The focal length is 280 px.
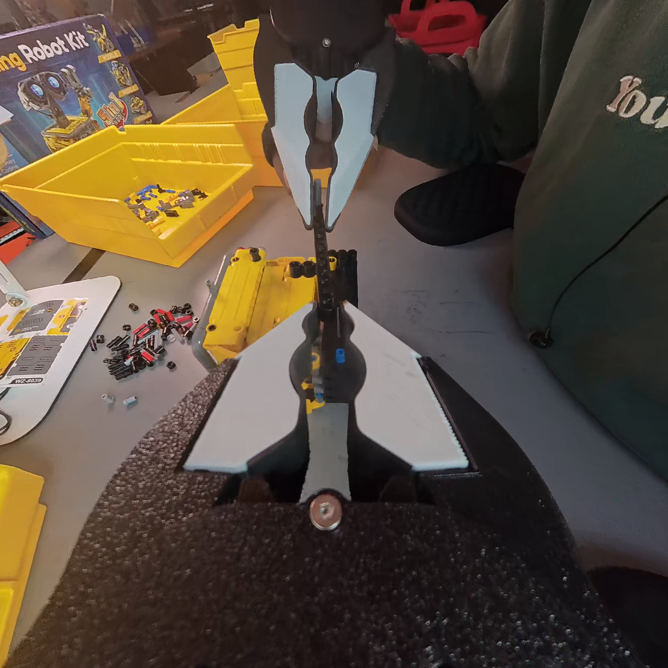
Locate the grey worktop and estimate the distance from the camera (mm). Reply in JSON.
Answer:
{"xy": [434, 314], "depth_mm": 275}

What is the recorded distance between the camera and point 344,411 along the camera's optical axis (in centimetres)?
22.8

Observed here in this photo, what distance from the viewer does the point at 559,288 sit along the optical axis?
209 millimetres

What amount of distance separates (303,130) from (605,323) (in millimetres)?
229

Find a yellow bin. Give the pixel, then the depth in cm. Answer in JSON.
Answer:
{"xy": [119, 202], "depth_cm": 29.6}

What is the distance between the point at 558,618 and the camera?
0.040 m

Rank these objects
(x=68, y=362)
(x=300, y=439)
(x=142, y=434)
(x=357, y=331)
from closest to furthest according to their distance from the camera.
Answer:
(x=300, y=439), (x=357, y=331), (x=142, y=434), (x=68, y=362)

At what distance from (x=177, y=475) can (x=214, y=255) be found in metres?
0.381

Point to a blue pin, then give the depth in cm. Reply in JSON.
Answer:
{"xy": [340, 356], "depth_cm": 16.9}

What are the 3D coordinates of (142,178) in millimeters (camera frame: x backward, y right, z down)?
(-547, -373, -304)

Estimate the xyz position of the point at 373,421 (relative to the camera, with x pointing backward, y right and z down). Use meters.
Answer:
(-0.074, 0.010, 0.023)

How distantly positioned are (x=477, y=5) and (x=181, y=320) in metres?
1.438

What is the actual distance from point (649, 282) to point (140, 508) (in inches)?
9.66

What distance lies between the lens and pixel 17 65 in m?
0.409

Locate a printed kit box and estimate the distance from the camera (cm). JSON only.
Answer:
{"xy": [68, 83], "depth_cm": 45.8}

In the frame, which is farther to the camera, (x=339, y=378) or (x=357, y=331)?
(x=339, y=378)

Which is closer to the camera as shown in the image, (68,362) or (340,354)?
(340,354)

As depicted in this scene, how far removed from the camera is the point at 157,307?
1.118 ft

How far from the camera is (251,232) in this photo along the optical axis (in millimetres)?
412

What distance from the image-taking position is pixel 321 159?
24.2 cm

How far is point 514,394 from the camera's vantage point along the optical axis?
0.217m
